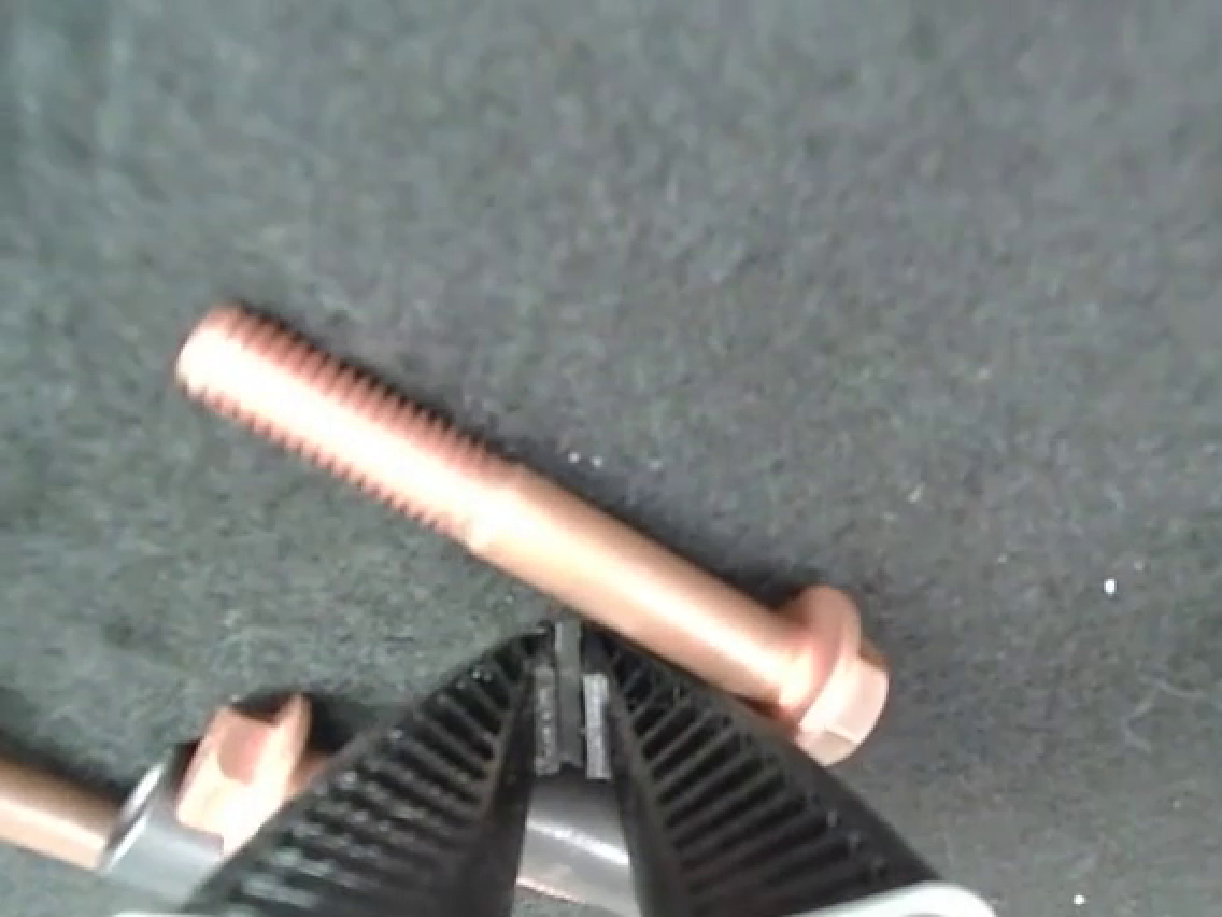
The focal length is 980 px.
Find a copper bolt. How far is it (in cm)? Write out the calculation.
Location: (517, 528)
Edge pixels: (210, 315), (883, 707)
Size in the image = sqrt((883 - 210)^2 + (707 - 315)^2) = 779 px
Physical size ≈ 9.5 cm
Depth = focal length * physical size / size in the image = 980 * 9.5 / 779 = 12.0 cm
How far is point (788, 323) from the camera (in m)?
0.114
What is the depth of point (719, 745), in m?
0.102
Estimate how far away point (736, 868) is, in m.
0.086
